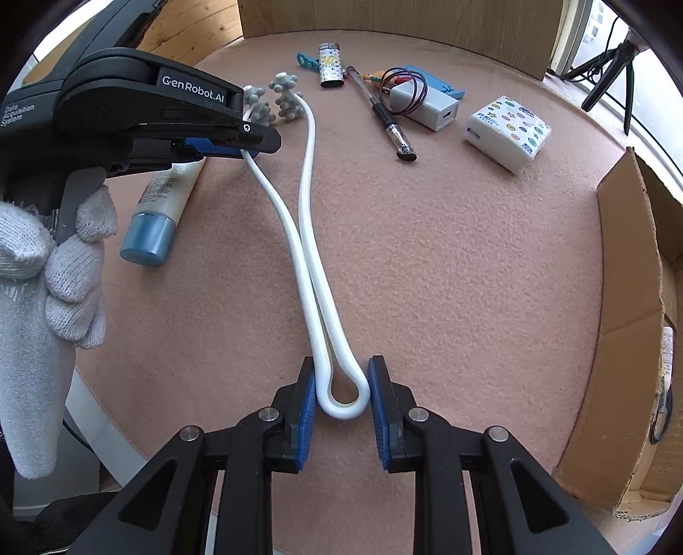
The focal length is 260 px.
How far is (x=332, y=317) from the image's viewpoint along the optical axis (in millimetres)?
119

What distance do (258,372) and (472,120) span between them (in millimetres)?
230

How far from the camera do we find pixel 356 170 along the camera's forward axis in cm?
17.7

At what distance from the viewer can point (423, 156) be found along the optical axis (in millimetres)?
175

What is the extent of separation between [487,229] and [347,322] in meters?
0.112

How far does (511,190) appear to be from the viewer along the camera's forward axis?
15.9 cm

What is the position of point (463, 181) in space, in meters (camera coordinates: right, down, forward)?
(0.088, -0.083, 0.165)

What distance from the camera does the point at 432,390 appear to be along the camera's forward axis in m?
0.131

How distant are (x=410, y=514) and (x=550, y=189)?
0.259m

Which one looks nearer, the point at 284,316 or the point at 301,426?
the point at 301,426

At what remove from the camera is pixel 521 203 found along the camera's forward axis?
0.156 meters

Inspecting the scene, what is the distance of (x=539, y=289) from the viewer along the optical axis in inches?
5.58

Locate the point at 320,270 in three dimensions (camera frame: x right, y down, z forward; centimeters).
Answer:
(-1.0, -1.2, 12.6)

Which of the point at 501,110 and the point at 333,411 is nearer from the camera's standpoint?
the point at 333,411

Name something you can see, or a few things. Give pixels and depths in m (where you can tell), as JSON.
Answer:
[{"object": "tissue pack", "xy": [508, 132], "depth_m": 0.142}, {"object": "white charger", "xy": [425, 107], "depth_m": 0.161}, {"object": "cardboard box", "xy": [632, 325]}, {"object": "white U-shaped massager", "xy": [308, 239], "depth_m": 0.131}]

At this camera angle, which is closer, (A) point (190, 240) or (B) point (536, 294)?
(B) point (536, 294)

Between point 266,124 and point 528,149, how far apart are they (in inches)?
8.37

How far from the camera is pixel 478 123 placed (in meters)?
0.148
